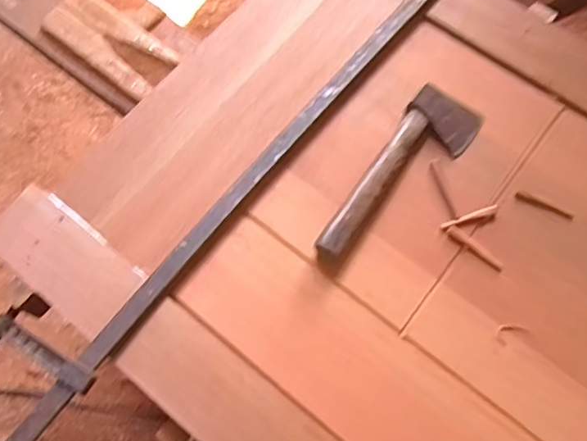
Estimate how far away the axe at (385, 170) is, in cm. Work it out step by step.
Endpoints: (448, 95), (334, 263)
Real size ≈ 28.8 cm
Size in the image = √((448 − 334)² + (263 − 95)²) = 203 px
Focal length ≈ 540 px
Distance from the camera = focal length × real size / size in the image = 540 × 28.8 / 203 = 76.6 cm
